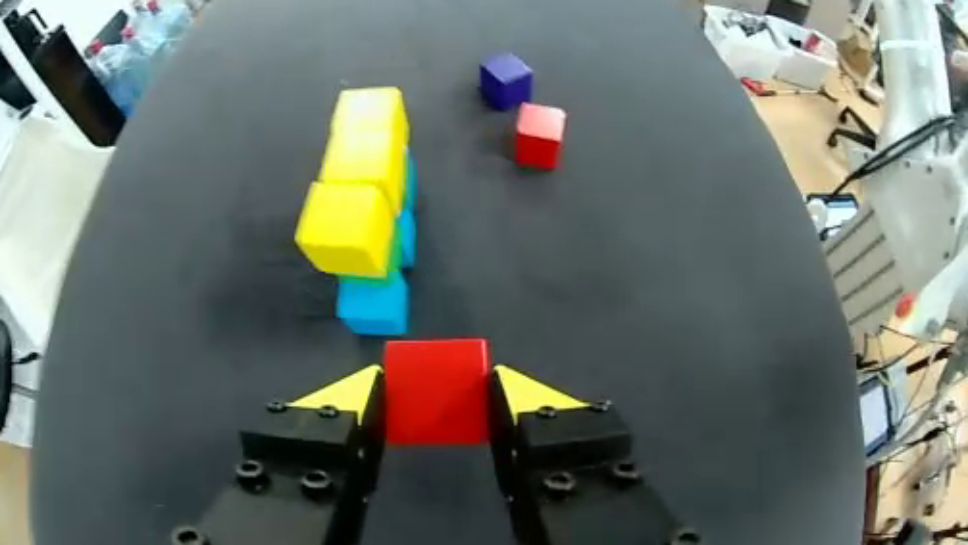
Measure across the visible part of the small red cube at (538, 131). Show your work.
Physical size ≈ 4.3 cm
Opposite edges: (533, 167), (543, 106)
Size in pixels = √((543 − 533)² + (167 − 106)²) = 62 px
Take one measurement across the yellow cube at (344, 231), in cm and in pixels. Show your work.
Physical size ≈ 4.0 cm
Opposite edges: (340, 275), (350, 183)
Size in pixels = √((350 − 340)² + (275 − 183)²) = 93 px
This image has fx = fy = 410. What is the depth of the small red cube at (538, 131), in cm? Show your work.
Distance from the camera = focal length × physical size / size in pixels = 410 × 4.3 / 62 = 28.4 cm
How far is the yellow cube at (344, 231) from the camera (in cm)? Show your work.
Distance from the camera = focal length × physical size / size in pixels = 410 × 4.0 / 93 = 17.6 cm
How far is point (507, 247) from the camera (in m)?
0.25
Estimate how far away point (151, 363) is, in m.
0.22
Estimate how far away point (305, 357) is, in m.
0.22
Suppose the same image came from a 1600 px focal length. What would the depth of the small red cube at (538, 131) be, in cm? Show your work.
Distance from the camera = focal length × physical size / size in pixels = 1600 × 4.3 / 62 = 111.0 cm
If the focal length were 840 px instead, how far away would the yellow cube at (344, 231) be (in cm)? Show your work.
Distance from the camera = focal length × physical size / size in pixels = 840 × 4.0 / 93 = 36.1 cm
